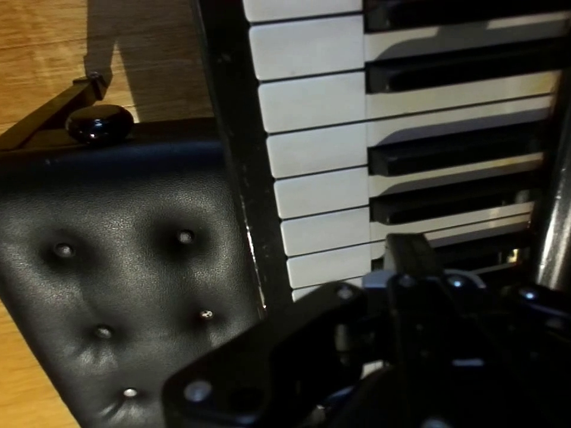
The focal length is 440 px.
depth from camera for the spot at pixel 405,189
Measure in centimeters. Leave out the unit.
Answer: 22.8
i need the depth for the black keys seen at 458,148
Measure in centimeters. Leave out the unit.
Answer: 20.9
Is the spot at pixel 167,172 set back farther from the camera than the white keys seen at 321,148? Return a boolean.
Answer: True
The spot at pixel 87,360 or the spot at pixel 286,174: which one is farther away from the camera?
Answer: spot at pixel 87,360
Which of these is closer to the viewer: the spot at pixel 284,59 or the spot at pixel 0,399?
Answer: spot at pixel 284,59
